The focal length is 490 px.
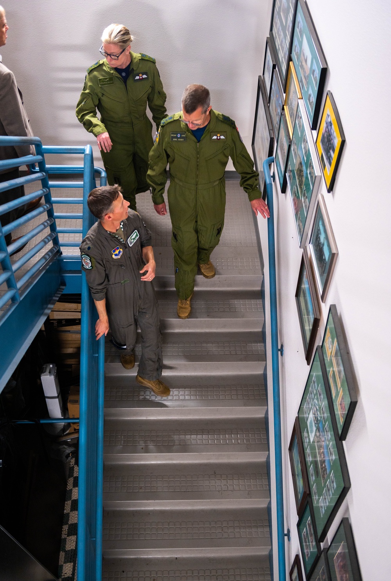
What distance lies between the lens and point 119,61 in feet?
11.5

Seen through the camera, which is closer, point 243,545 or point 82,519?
point 82,519

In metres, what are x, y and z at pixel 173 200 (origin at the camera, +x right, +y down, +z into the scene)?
(-0.16, -0.66, 3.60)

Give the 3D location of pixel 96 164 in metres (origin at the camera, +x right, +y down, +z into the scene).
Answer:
(-1.07, -1.37, 5.31)

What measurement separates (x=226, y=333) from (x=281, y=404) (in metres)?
1.03

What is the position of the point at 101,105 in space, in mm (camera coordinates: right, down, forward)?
(-743, -1457, 3857)

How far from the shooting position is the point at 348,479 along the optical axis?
182 cm

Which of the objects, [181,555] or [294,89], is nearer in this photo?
[294,89]

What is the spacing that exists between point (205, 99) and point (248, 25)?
76.2 inches

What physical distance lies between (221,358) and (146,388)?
2.26ft

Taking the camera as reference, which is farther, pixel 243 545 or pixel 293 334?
pixel 243 545

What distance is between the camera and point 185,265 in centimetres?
390

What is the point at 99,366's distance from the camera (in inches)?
136

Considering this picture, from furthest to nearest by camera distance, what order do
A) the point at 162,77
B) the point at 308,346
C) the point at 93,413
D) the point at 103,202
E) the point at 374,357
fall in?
1. the point at 162,77
2. the point at 93,413
3. the point at 103,202
4. the point at 308,346
5. the point at 374,357

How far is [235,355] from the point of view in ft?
13.8

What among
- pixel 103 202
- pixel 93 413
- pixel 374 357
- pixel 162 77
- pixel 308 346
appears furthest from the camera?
pixel 162 77

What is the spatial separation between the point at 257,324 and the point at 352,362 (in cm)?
249

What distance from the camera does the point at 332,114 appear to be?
6.57 ft

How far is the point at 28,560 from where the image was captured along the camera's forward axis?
3449 mm

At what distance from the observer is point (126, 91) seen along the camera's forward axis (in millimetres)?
3758

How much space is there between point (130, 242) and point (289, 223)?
40.5 inches

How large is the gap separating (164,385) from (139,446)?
1.71ft

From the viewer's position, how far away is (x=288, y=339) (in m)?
3.17
